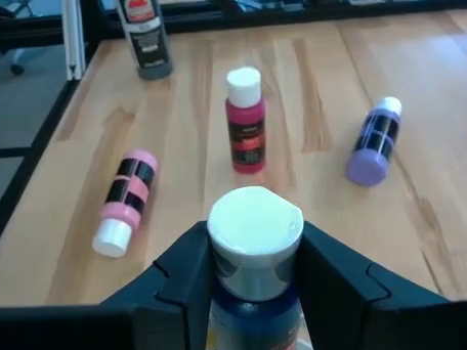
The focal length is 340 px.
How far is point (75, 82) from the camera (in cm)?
46.7
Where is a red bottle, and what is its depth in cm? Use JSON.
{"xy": [245, 122], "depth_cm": 27.9}
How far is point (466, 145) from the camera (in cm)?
32.2
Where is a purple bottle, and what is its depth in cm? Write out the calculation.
Pixel: (373, 143)
Edges: (360, 134), (394, 148)
Span in the image = √((394 − 360)² + (148 − 134)²) = 37 px
Physical span ≈ 3.2 cm
Distance from the camera = focal length × physical span ÷ span in the image = 340 × 3.2 ÷ 37 = 29.4 cm
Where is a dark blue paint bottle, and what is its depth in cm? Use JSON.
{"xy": [254, 306], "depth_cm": 9.6}
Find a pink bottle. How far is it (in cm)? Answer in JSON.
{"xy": [128, 200], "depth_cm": 28.1}
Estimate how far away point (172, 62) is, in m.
0.460
